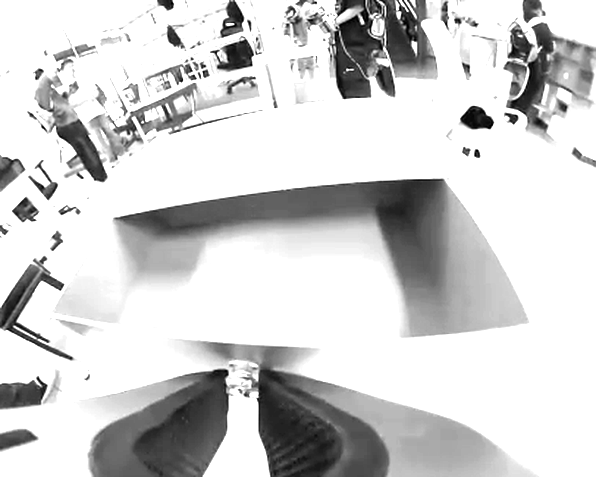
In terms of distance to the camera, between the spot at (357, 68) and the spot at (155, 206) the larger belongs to the spot at (357, 68).
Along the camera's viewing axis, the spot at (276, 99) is 2.80 metres out.
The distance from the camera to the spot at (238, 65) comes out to 2.74 metres.
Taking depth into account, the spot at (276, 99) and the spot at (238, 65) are 0.82 metres apart.
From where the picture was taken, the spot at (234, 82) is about 3.10 metres away.
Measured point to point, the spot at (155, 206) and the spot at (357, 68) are 2.02 metres apart.
